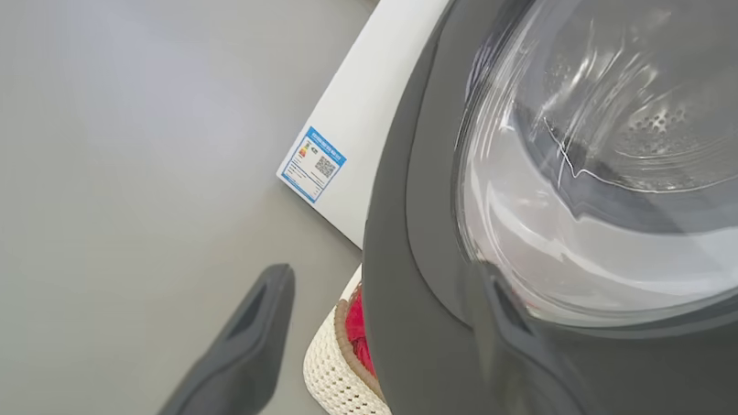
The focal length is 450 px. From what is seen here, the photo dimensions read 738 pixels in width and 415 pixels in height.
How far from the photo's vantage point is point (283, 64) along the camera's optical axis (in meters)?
0.959

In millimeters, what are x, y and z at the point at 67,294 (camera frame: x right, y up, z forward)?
(-337, -98, 493)

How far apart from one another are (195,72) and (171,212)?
317 millimetres

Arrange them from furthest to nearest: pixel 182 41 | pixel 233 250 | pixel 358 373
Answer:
1. pixel 182 41
2. pixel 233 250
3. pixel 358 373

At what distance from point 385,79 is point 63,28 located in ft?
1.823

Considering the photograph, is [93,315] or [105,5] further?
[105,5]

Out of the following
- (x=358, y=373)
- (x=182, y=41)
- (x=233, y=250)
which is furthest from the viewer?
(x=182, y=41)

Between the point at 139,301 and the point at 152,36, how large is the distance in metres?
0.522

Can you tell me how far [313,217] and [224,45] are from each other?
42.1 cm

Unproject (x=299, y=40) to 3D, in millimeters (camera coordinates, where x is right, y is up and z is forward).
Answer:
(-156, 384, 1050)

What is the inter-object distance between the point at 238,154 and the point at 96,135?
0.667 ft

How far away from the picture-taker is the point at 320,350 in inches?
20.31

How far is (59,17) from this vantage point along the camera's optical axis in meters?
0.735

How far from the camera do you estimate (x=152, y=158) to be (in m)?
0.659

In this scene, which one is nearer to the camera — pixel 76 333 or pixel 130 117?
pixel 76 333

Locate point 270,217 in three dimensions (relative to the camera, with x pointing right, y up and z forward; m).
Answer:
(-0.152, -0.017, 0.702)

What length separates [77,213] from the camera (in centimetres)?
55.5

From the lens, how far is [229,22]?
0.952 meters

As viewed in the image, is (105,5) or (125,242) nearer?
(125,242)

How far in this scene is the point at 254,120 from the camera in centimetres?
81.2

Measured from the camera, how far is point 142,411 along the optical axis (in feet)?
1.497

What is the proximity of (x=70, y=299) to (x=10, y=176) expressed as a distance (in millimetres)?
182

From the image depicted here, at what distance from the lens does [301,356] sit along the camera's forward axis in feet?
1.919
